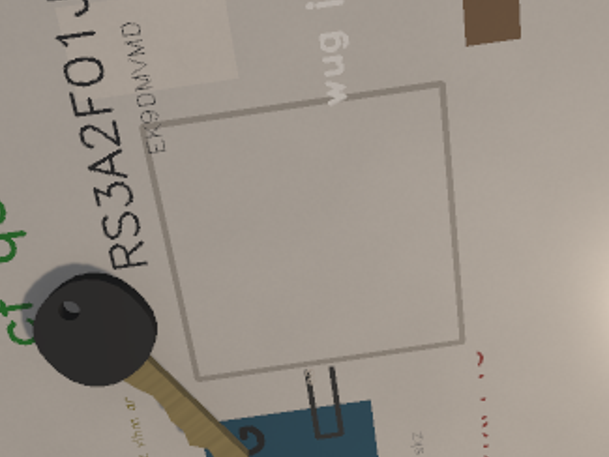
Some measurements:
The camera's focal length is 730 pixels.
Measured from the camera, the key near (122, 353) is 140 mm away.
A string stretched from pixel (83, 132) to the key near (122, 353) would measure 43 mm.
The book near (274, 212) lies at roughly 136 mm from the camera.
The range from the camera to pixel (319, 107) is 129 mm.
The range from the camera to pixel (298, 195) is 135 mm.
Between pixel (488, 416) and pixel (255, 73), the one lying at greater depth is pixel (488, 416).
